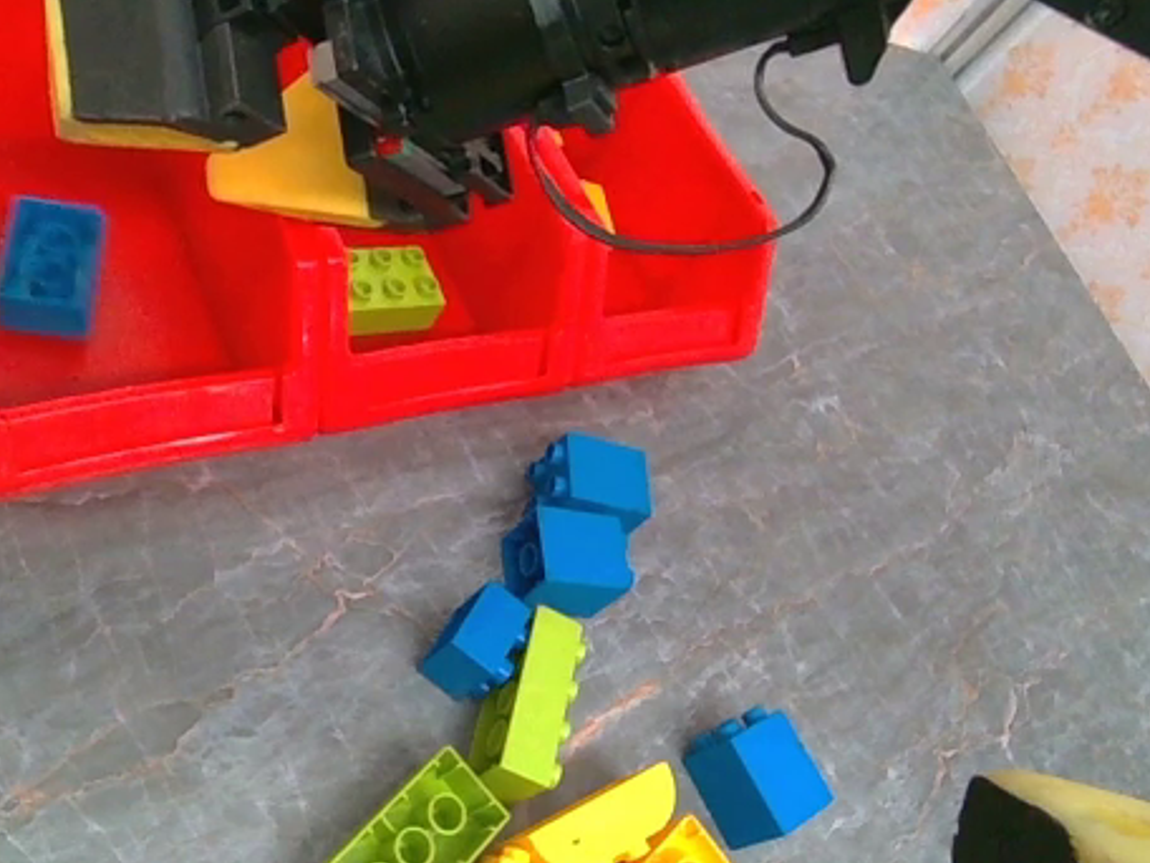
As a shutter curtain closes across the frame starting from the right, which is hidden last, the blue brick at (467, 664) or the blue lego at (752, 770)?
the blue brick

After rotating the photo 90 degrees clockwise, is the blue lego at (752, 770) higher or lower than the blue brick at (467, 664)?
lower

